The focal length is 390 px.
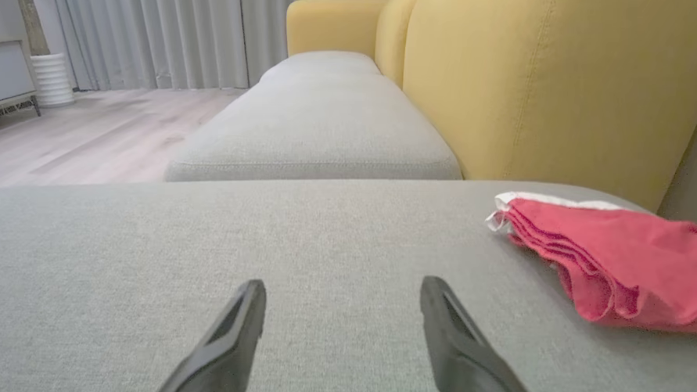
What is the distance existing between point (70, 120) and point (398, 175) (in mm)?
2788

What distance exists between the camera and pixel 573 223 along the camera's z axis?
11.44 inches

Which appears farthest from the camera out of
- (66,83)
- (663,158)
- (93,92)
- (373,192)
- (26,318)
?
(93,92)

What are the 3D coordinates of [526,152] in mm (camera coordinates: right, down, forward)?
(283, -68, 639)

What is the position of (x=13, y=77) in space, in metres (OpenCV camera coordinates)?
(-2.219, -0.788, 2.577)

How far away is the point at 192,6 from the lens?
3.638 metres

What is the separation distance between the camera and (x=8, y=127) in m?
2.452

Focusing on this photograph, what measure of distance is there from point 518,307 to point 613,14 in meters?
0.495

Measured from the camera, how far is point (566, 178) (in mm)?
640

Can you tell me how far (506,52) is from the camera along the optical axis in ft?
2.113

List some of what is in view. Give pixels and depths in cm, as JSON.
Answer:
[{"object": "yellow backrest", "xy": [564, 63], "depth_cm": 58.2}]

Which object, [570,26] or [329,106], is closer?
[570,26]

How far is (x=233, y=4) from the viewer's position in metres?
3.652

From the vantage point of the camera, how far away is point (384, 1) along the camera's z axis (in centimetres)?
284.1

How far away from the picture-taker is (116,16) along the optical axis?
11.919ft

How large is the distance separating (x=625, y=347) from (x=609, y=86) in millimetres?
480

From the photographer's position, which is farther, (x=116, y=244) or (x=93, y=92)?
(x=93, y=92)

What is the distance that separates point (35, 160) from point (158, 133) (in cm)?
62.4
